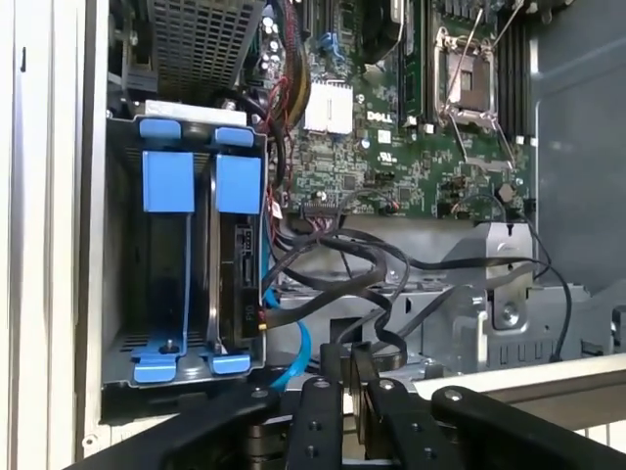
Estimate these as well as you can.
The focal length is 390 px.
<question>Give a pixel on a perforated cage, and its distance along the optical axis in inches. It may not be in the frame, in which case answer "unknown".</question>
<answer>x=201, y=44, 8in</answer>
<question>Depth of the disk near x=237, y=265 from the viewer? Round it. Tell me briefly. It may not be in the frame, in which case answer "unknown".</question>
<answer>Depth: 7in.</answer>
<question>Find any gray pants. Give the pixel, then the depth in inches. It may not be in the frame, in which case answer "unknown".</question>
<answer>unknown</answer>
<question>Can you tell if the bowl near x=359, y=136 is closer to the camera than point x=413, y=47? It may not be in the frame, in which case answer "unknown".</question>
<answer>unknown</answer>
